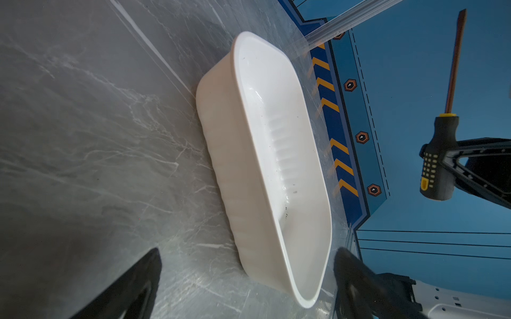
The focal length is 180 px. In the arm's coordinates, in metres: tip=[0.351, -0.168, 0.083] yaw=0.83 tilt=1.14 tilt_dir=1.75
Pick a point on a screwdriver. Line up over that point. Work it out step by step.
Screwdriver: pixel (437, 180)
Where the gripper would land: (172, 250)
Gap right in the picture: about 0.211 m
Gap up in the picture: about 0.061 m
Picture right, in the arm's axes = (cos(yaw), sin(yaw)) = (cos(0.83), sin(0.83)) = (0.675, 0.738)
Picture up, in the arm's axes = (-sin(yaw), cos(yaw)) = (-0.738, 0.675)
Move = gap right * picture right + gap up * picture up = 0.211 * (0.675, 0.738) + 0.061 * (-0.738, 0.675) = (0.097, 0.197) m
New position = tip + move = (0.351, -0.168) + (0.097, 0.197) = (0.448, 0.029) m
Length of the move = sqrt(0.097^2 + 0.197^2) = 0.220 m
Already lined up (within 0.02 m)? 0.220 >= 0.02, so no
